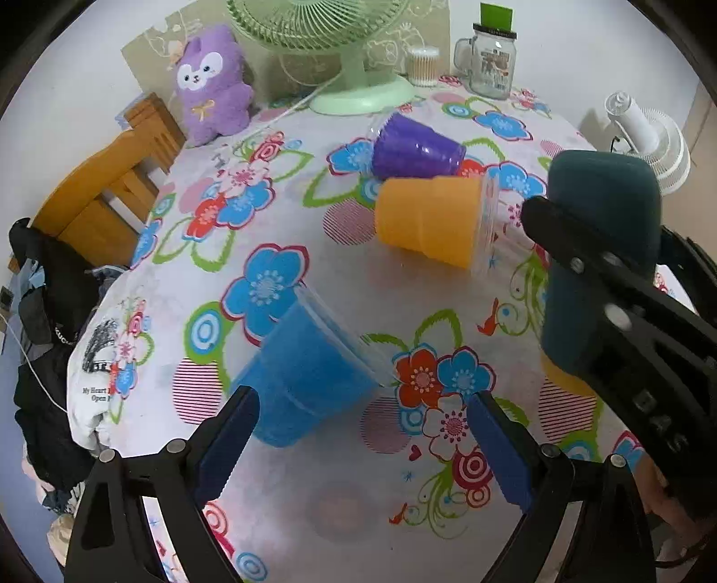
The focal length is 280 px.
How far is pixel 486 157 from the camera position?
25.7cm

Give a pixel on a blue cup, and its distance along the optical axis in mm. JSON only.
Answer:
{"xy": [304, 376], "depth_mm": 124}

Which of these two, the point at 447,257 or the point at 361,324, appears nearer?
the point at 447,257

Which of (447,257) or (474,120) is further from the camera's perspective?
(474,120)

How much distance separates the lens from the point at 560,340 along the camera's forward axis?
0.330ft

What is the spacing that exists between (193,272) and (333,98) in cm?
32.4

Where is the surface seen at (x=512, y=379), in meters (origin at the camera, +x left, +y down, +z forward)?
(-0.105, 0.046, 0.167)

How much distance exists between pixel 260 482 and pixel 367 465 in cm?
7.9

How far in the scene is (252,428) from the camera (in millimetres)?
103

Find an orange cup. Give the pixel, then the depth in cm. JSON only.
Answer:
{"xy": [429, 220], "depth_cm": 16.4}

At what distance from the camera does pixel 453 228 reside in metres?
0.156

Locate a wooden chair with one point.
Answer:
(103,192)

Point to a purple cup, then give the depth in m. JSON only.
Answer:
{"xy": [416, 152], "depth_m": 0.197}

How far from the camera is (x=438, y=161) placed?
0.197 metres

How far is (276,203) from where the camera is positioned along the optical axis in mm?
263

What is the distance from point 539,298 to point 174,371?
31.5 centimetres

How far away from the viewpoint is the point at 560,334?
0.100 metres

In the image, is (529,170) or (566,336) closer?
(566,336)

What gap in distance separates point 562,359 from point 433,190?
0.126 metres

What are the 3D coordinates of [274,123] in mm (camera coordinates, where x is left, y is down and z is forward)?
(139, -303, 350)

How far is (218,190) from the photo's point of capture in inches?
11.52
